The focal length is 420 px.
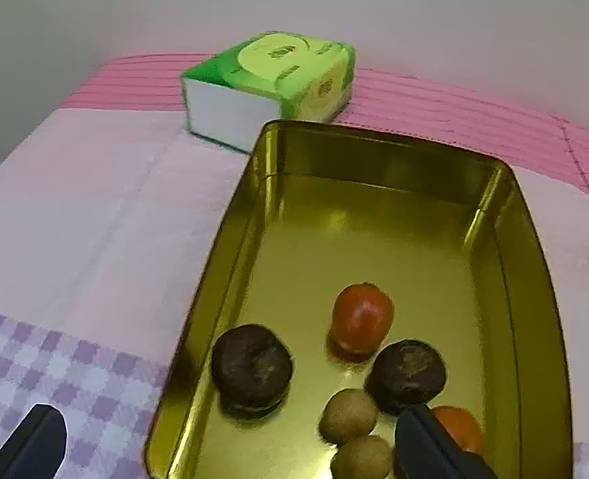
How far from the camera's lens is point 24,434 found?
0.238 feet

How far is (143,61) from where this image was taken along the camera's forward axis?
473mm

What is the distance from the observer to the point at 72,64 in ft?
1.680

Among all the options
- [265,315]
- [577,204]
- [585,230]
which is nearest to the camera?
[265,315]

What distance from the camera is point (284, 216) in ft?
0.917

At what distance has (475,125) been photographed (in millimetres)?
394

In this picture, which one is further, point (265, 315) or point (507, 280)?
point (507, 280)

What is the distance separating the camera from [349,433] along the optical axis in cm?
16.9

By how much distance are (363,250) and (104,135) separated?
0.260 m

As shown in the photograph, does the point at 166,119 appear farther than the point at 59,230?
Yes

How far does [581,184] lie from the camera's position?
347 mm

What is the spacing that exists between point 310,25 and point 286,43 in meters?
0.123

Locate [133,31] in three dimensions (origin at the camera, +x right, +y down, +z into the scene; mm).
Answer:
(-197, -280, 470)

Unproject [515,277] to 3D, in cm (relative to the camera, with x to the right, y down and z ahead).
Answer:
(14.0, 1.9, 23.6)

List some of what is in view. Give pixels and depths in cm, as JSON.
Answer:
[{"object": "whole green tissue pack", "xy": [271, 85], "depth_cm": 28.9}, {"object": "gold tin", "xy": [531, 264], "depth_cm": 21.6}]

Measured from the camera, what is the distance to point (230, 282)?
9.03 inches

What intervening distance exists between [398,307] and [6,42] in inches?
25.95

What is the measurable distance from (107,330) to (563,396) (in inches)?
9.43
